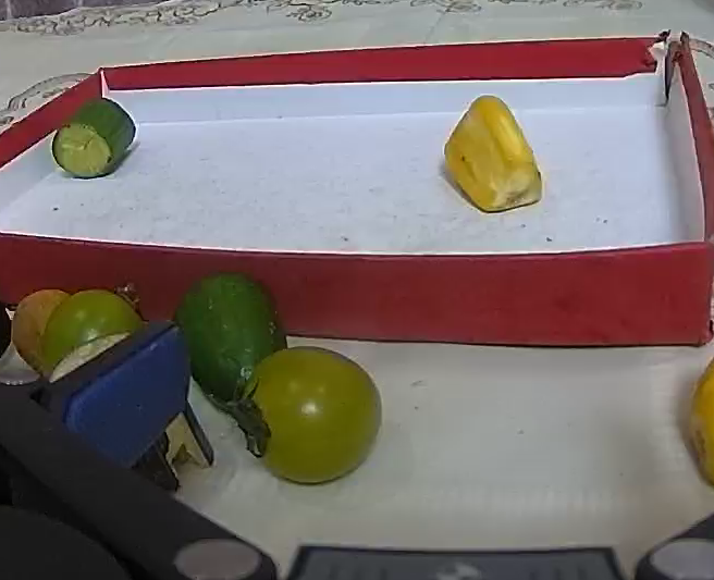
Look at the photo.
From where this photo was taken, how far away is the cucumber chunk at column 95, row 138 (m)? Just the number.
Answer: 0.376
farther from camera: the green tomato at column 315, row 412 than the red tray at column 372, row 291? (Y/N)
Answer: N.
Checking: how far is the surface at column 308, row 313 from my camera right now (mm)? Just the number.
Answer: 249
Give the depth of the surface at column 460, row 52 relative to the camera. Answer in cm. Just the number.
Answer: 38.3
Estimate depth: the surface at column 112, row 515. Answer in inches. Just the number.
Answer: 2.8
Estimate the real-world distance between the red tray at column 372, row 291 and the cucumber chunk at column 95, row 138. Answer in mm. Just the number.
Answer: 205
